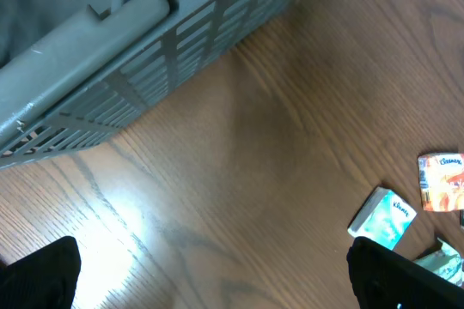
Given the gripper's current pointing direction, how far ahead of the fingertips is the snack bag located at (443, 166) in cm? Still 24.1 centimeters.
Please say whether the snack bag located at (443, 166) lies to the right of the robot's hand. Yes
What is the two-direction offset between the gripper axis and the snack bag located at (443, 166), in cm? The gripper should go 29.7 centimeters right and 9.7 centimeters down.
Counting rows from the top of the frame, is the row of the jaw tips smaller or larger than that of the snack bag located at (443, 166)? The row number is larger for the jaw tips.
